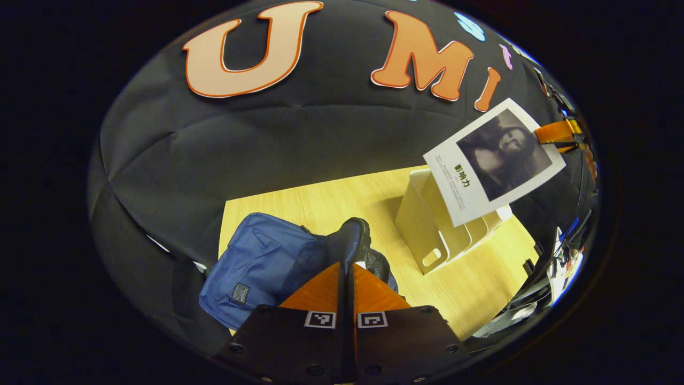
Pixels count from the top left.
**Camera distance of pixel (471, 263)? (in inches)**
About 16 in from the camera.

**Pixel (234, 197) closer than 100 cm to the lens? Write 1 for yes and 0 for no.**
1

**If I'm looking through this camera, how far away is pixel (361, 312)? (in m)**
Maybe 0.07 m.

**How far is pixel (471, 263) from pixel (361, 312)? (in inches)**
roughly 22 in

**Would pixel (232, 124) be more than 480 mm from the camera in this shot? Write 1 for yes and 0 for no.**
0

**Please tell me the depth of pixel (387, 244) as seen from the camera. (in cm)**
The depth is 48 cm.

